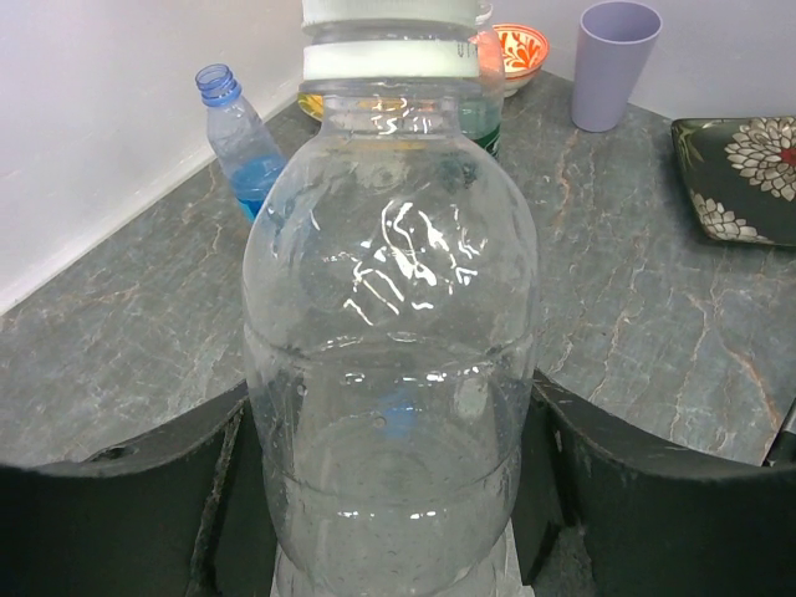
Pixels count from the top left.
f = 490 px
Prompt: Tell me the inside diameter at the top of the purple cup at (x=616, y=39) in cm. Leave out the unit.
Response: 7.2

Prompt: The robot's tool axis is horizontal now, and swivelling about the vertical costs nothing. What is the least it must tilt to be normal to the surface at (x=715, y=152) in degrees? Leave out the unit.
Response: 81

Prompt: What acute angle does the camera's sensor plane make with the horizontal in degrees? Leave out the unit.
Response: 33

